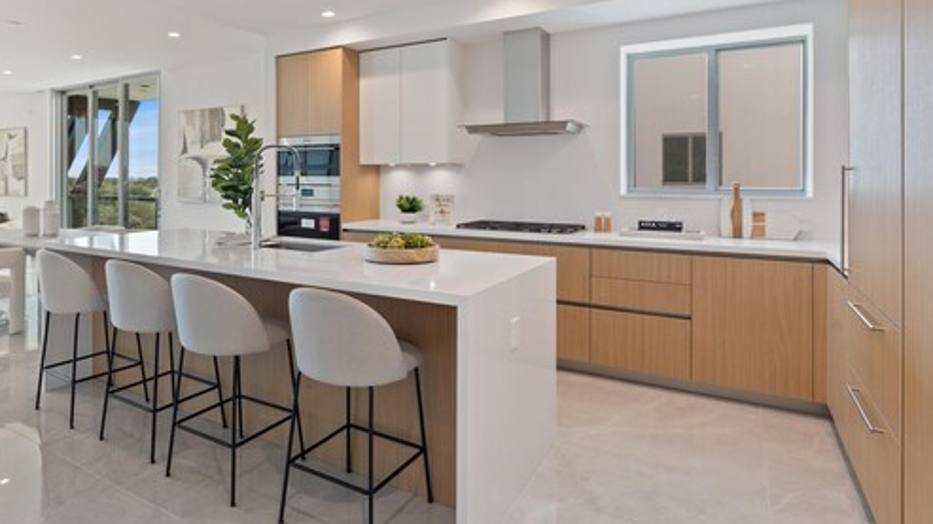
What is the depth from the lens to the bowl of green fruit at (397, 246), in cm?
254.5
